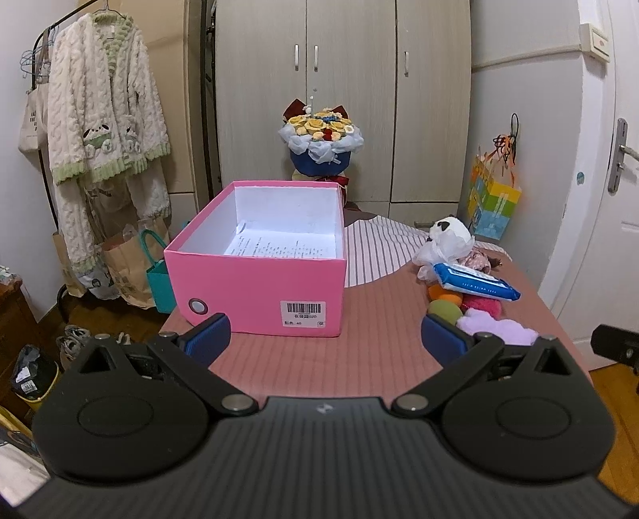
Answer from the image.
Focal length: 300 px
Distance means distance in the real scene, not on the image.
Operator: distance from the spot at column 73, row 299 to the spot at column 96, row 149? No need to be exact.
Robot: 39 inches
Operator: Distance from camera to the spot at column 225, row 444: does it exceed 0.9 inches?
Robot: yes
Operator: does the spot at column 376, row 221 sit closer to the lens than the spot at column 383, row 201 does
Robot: yes
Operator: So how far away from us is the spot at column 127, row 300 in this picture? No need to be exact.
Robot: 41 inches
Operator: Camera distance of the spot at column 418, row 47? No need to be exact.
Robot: 37 inches
